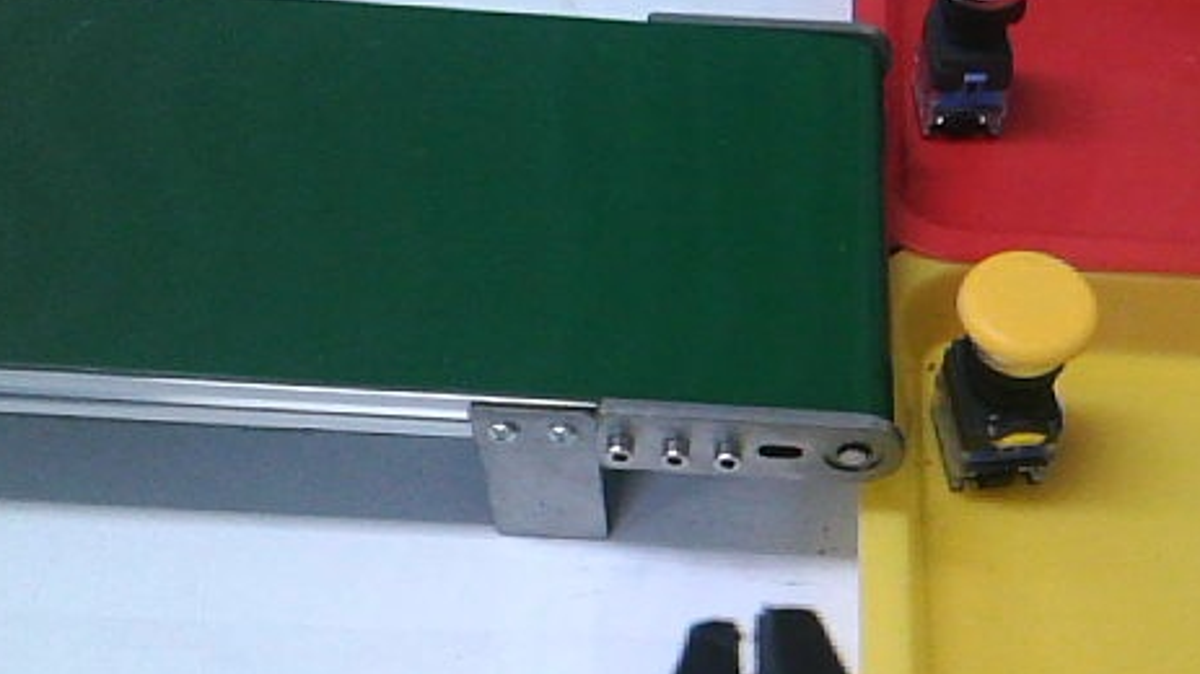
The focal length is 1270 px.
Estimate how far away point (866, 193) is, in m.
0.375
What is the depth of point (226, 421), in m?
0.337
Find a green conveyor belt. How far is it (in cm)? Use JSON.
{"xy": [211, 187], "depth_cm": 36.4}
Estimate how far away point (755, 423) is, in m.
0.327
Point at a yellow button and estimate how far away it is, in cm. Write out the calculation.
Pixel: (1027, 307)
Opposite edges: (991, 257), (1067, 362)
Span in pixels = √((1067 − 991)² + (362 − 257)²) = 130 px
Physical span ≈ 3.7 cm
Depth = focal length × physical span ÷ span in pixels = 1270 × 3.7 ÷ 130 = 36.1 cm
